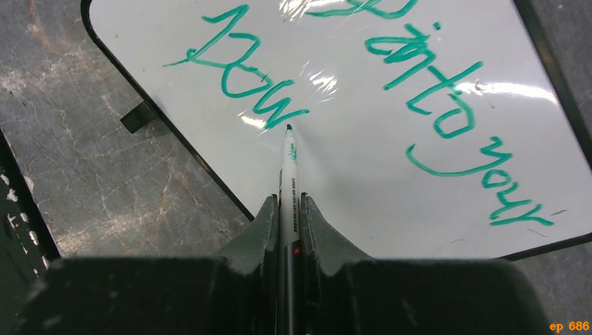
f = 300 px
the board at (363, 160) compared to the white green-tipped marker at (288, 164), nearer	The white green-tipped marker
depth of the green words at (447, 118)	0.166 m
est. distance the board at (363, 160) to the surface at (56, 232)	0.232 m
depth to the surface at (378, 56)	0.160 m
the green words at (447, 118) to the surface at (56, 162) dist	0.267 m
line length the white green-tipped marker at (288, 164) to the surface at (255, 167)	0.066 m
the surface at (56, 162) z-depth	0.221 m
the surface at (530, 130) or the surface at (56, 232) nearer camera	The surface at (530, 130)
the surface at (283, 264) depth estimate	0.110 m
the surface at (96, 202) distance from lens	0.231 m
